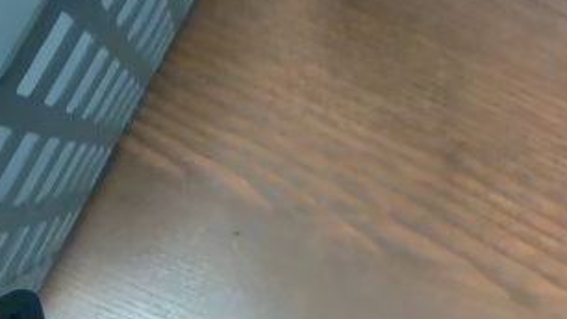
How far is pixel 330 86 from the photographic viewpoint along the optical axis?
38.1 centimetres

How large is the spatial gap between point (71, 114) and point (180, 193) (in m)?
0.138

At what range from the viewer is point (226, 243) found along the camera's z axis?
37.3 cm

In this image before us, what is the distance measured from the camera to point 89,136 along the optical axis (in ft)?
0.951

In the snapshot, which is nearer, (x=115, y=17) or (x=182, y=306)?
(x=115, y=17)

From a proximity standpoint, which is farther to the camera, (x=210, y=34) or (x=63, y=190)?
(x=210, y=34)

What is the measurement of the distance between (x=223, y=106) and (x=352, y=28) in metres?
0.097

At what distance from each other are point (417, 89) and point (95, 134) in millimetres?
200

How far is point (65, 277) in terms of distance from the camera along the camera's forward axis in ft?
1.206

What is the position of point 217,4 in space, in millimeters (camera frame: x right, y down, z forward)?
(-41, -98, 381)

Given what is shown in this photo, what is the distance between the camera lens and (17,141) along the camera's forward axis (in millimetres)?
202

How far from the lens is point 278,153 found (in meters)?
0.377

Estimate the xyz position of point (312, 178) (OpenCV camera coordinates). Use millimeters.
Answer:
(19, 12, 377)

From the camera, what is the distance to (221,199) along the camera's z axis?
0.374 meters

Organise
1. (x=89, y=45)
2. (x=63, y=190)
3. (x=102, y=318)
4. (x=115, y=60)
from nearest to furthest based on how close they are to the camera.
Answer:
1. (x=89, y=45)
2. (x=115, y=60)
3. (x=63, y=190)
4. (x=102, y=318)

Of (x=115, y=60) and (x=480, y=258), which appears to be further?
(x=480, y=258)

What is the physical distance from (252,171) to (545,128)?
0.636 ft

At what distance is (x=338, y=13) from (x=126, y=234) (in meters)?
0.189

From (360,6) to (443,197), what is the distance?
134mm

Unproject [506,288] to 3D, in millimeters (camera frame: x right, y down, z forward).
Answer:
(142, 82, 379)

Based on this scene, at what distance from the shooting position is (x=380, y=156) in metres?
0.380

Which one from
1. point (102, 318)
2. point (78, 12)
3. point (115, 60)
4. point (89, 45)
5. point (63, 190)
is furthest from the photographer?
point (102, 318)

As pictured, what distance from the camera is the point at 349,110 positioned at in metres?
0.381
